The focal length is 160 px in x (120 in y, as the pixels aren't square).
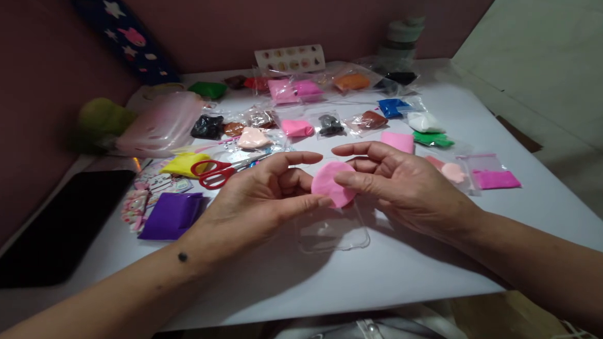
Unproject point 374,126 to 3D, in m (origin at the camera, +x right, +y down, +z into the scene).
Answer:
(0.121, -0.095, 0.260)

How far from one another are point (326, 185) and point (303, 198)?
2.5cm

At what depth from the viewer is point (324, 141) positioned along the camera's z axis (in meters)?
0.266

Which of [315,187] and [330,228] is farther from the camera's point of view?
[330,228]

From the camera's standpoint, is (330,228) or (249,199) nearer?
(249,199)

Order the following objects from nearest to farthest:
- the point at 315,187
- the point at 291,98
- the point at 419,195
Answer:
1. the point at 419,195
2. the point at 315,187
3. the point at 291,98

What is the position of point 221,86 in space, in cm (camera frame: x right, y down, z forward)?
(-16.2, -22.5, 36.0)

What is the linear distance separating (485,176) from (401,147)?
12.5 centimetres

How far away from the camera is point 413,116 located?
10.14 inches

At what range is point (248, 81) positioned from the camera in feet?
1.130

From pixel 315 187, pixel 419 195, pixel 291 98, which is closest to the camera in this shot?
pixel 419 195

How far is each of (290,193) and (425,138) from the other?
0.232 meters

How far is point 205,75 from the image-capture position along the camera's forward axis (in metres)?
0.437

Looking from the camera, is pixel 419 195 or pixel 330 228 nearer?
pixel 419 195

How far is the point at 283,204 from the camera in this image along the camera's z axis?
122mm

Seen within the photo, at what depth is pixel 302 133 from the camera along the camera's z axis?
264mm

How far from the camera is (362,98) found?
0.323 meters

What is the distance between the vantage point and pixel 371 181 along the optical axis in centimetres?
11.4

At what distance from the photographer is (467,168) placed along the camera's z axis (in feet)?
0.641

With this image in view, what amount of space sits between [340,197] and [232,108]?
12.76 inches

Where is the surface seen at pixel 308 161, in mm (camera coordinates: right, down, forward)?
(8, -10, 156)

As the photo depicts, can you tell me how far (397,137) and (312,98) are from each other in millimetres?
198

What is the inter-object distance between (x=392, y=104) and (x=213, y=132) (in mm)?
316
